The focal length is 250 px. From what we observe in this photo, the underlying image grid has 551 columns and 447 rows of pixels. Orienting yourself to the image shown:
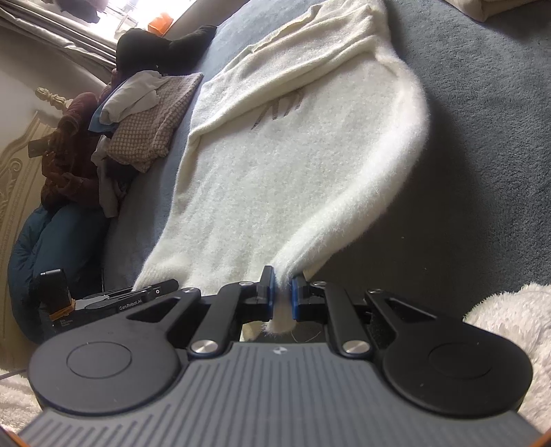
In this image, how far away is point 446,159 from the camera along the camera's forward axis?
0.627ft

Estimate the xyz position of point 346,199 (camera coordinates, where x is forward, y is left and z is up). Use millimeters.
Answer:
(157, -41, 9)

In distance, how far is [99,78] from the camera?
4.716 feet

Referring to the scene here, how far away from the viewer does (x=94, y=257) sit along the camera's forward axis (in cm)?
81.4

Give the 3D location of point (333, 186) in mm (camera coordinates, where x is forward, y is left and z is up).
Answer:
(260, -55, 28)

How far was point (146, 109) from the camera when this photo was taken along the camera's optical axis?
2.249 feet

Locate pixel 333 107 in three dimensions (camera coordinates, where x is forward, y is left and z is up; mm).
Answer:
(290, -65, 128)

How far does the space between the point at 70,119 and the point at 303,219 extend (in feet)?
3.30

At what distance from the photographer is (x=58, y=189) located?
70.2 centimetres

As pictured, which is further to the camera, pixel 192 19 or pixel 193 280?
pixel 192 19

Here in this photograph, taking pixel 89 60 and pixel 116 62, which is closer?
pixel 116 62

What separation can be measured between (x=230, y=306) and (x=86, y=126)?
112.5 centimetres

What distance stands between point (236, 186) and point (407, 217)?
241 millimetres

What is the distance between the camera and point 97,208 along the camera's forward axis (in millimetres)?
851

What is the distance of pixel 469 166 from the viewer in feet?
0.57

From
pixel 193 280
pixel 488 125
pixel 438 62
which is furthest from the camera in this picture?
pixel 193 280

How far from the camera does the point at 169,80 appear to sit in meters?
0.74

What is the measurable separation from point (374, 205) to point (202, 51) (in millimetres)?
1011

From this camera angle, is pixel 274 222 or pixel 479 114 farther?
pixel 274 222

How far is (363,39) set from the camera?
10.38 inches

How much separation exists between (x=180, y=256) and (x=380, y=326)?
0.38 m

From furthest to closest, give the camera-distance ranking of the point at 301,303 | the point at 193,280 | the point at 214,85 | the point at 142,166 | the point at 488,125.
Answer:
1. the point at 142,166
2. the point at 214,85
3. the point at 193,280
4. the point at 488,125
5. the point at 301,303

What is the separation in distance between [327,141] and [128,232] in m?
0.63
